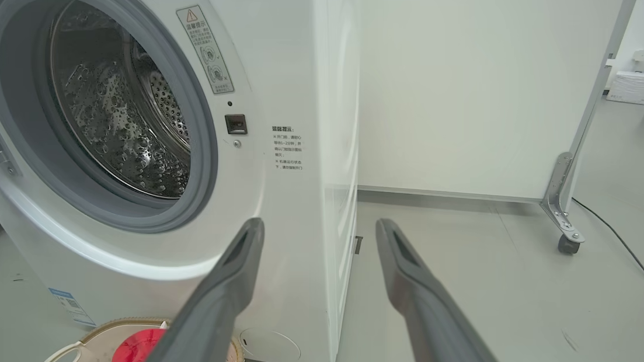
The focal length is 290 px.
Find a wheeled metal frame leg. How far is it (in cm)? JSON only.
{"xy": [572, 239], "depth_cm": 73.9}
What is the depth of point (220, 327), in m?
0.070
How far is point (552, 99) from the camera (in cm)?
72.5
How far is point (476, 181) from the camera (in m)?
0.885
